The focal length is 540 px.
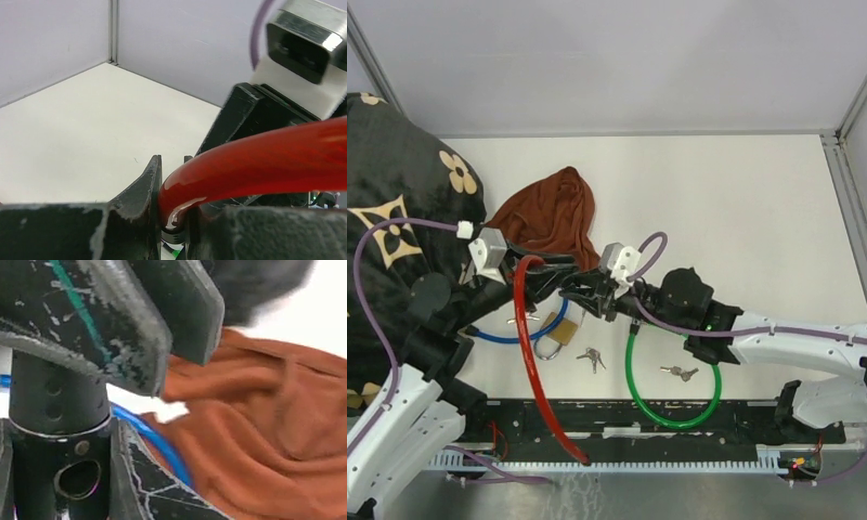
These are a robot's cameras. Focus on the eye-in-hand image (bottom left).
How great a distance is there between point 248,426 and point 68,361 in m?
0.376

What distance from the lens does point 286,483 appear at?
44.0 centimetres

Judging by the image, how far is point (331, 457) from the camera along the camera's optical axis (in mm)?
485

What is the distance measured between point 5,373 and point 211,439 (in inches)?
7.77

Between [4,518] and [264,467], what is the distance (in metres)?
0.375

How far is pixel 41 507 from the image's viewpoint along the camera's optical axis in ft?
0.426

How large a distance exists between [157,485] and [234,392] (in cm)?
40.5

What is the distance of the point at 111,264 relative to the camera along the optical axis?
0.091 meters

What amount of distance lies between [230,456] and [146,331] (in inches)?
14.23

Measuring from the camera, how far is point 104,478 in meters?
0.134

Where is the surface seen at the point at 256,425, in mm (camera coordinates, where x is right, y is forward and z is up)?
(68, 480, -30)

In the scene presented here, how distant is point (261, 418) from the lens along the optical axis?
482 mm

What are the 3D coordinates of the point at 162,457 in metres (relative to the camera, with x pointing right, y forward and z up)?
(-0.011, 0.453, -0.056)

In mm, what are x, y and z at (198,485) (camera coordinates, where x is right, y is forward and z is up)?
(17, 436, -75)

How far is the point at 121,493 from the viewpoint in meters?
0.102

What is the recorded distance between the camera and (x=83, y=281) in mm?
91

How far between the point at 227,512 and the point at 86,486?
312 mm

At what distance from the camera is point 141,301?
0.093m
